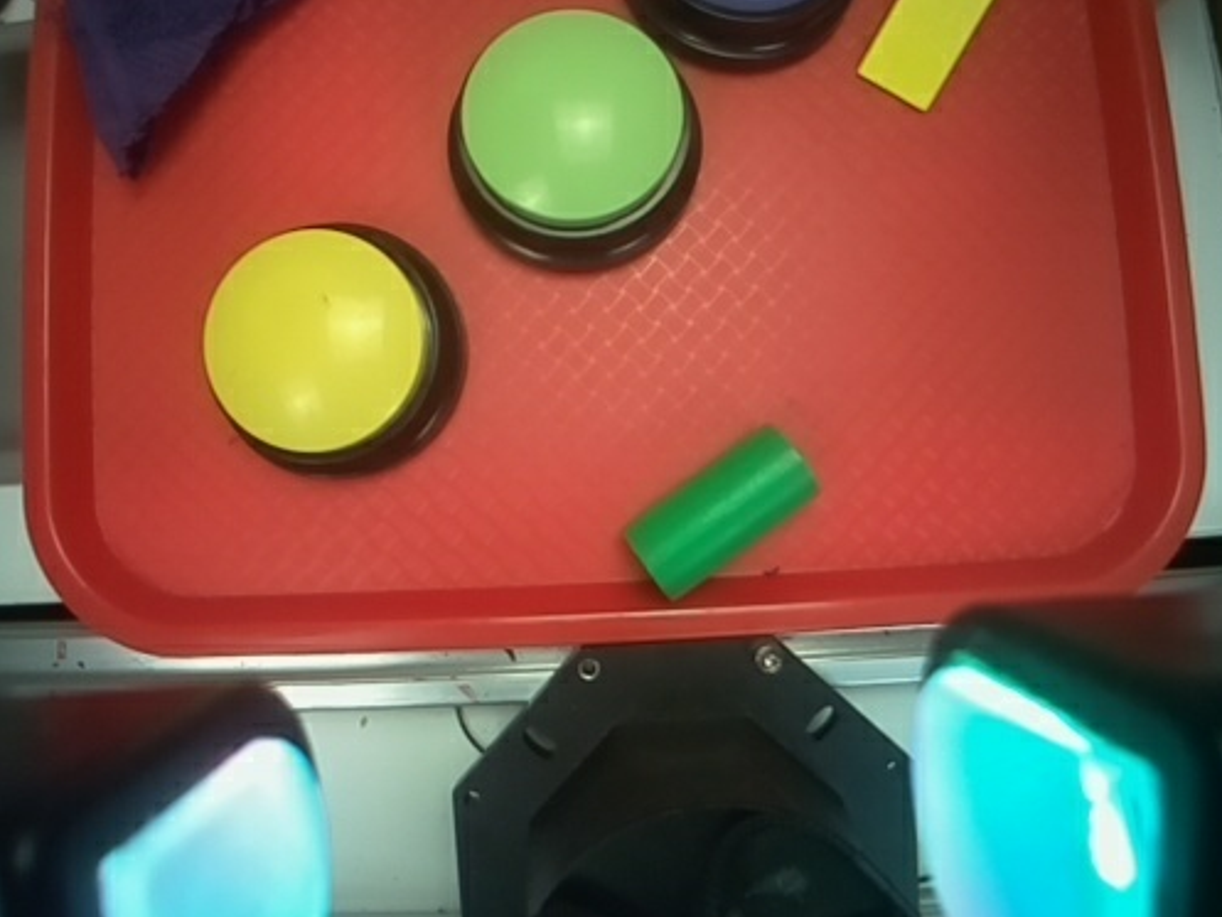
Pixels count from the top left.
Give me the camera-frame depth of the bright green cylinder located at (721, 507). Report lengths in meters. 0.256 m.
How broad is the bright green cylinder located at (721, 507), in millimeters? 29 mm.
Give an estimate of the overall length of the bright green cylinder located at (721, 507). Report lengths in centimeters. 6.0 cm.
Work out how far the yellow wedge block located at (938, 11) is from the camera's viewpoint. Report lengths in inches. 10.9 in.
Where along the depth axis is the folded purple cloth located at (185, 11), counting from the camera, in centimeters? 26.7 cm.
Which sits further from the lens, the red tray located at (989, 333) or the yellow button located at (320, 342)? The red tray.
